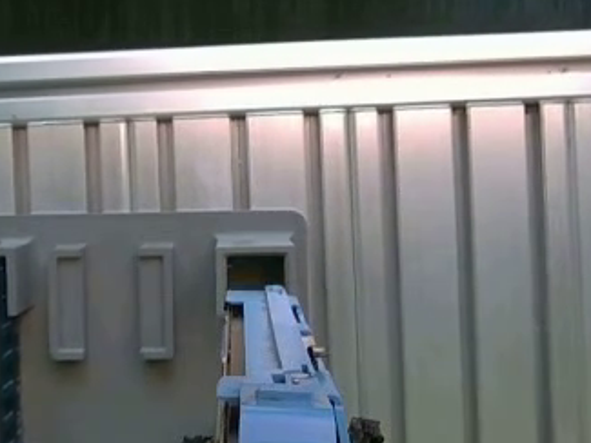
delta depth the point at 220,117 vs the point at 286,353? (in cm) Tell me briefly.
By about 20.1 centimeters.

Is distance camera to the point at 442,354 smaller than 29 centimeters?
No.

For this image, determine the depth of the point at 310,244. (in cm) Tell me briefly.
The point at 310,244 sits about 39.1 centimeters away.

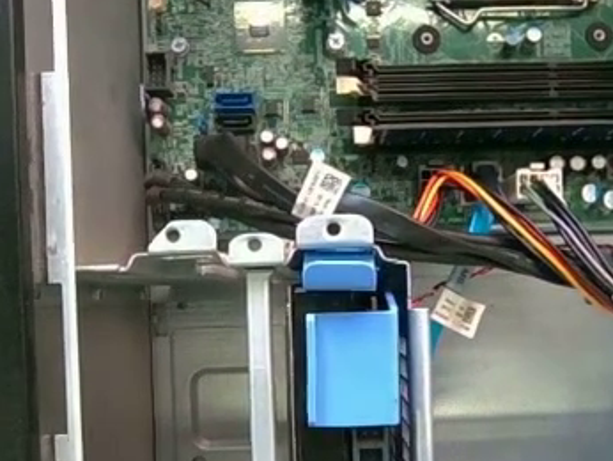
delta depth the point at 415,61 vs the point at 52,245? (in cm) Tell me briefly.
By about 15.5 centimeters.

Is distance camera to the point at 38,245 smaller than 10 centimeters?
No.

For this image, determine the depth of the point at 500,144. (in cm) Tell me briefly.
The point at 500,144 sits about 29.4 centimeters away.

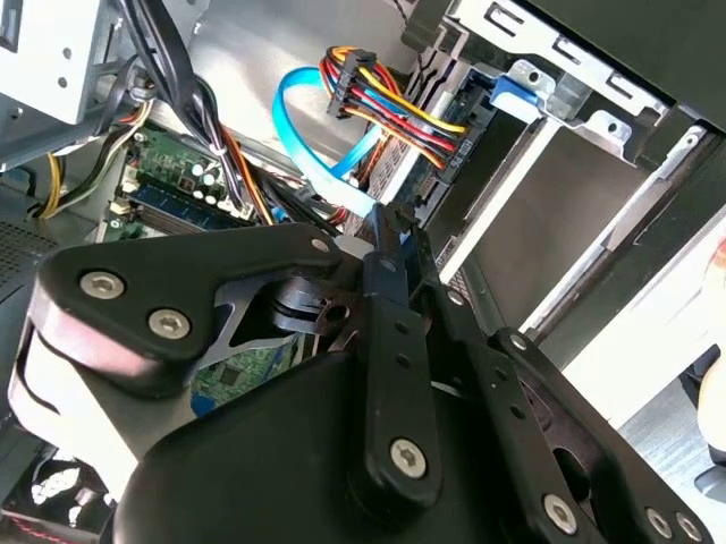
Is distance camera to the point at 459,156 smaller than 10 centimeters?
No.

For this image, determine the depth of the point at 631,22. (in cm) Tell me briefly.
The point at 631,22 sits about 13.3 centimeters away.

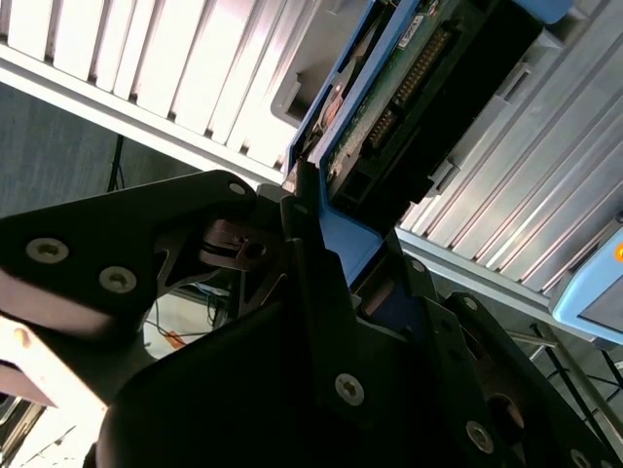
Is distance camera to the point at 582,115 smaller than 20 centimeters?
No.

For this image, determine the depth of the point at 495,51. (in cm) Tell me briefly.
The point at 495,51 sits about 10.6 centimeters away.

